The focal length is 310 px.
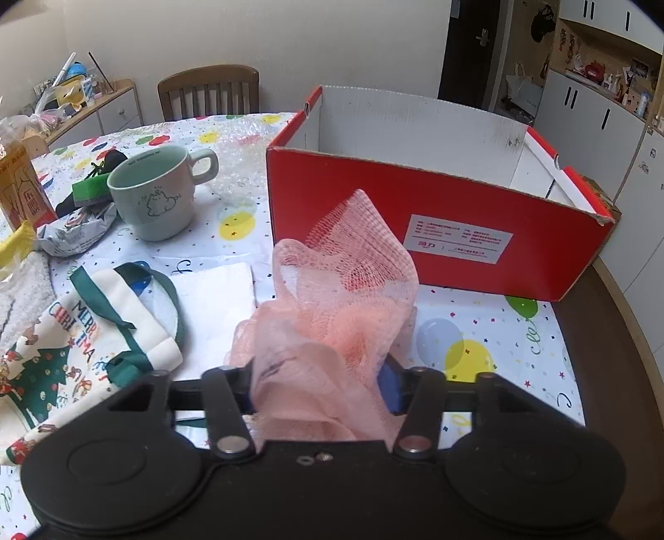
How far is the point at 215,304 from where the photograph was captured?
231 millimetres

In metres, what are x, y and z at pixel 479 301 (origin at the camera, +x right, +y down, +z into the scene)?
(0.135, 0.016, 0.247)

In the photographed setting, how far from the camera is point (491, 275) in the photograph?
0.23m

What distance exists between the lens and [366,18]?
83.3cm

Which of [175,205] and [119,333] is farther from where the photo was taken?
[175,205]

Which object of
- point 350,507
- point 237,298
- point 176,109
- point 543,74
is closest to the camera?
point 350,507

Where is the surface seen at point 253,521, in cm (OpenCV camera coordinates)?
(-1.1, 3.7, 3.6)

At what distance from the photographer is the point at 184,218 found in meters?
0.28

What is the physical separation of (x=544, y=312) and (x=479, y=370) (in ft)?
0.35

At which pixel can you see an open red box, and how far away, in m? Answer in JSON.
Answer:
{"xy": [415, 216], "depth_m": 0.201}

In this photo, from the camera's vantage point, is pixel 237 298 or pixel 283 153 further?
pixel 237 298

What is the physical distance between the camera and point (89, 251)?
277mm

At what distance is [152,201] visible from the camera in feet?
0.79

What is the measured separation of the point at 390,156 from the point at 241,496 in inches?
15.77

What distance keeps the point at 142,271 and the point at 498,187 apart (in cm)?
28.4

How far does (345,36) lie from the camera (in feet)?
2.93

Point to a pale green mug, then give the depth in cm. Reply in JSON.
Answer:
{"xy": [158, 195], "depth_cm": 24.2}

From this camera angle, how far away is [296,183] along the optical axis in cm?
19.9

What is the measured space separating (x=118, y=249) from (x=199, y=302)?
13.9 cm

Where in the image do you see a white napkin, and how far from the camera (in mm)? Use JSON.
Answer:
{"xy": [216, 299], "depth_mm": 234}

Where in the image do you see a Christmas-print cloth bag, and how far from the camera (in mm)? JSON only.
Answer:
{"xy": [83, 332], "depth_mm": 189}

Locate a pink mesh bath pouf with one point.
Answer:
(349,283)
